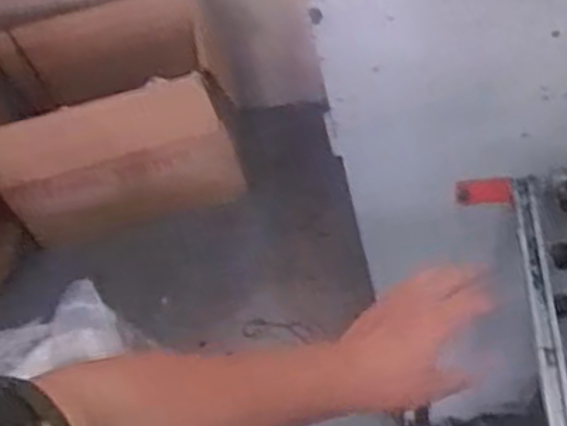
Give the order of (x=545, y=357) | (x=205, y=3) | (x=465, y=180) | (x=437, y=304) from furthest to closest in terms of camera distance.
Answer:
1. (x=205, y=3)
2. (x=465, y=180)
3. (x=545, y=357)
4. (x=437, y=304)

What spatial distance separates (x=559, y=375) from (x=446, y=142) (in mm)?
277

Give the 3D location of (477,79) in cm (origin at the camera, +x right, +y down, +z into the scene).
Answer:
(19.6, -13.5, 86.1)

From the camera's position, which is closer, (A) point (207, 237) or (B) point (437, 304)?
(B) point (437, 304)

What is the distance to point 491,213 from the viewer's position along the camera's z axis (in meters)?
0.998

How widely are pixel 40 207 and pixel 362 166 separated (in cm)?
108.0

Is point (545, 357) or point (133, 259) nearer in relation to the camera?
point (545, 357)

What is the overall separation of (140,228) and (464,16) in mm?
1272

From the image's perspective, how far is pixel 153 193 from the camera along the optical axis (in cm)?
189.7

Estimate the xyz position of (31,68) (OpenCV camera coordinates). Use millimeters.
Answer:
(-553, -317, 1909)

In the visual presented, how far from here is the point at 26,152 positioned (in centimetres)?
175.6

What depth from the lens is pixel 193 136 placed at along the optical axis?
5.898 feet

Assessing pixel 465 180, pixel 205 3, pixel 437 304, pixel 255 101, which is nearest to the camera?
pixel 437 304

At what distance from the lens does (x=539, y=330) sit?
852mm

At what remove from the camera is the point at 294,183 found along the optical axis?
2.000 metres

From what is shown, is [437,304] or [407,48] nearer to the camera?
[437,304]

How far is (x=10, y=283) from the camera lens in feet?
6.004

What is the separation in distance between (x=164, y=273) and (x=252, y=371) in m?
1.278

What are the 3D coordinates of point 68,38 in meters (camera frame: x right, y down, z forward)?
(-0.475, -0.384, 1.916)

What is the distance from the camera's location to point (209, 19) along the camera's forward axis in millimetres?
2102

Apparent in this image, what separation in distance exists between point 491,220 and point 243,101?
52.54 inches

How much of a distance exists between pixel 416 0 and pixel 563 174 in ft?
0.925

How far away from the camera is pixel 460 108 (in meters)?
0.894
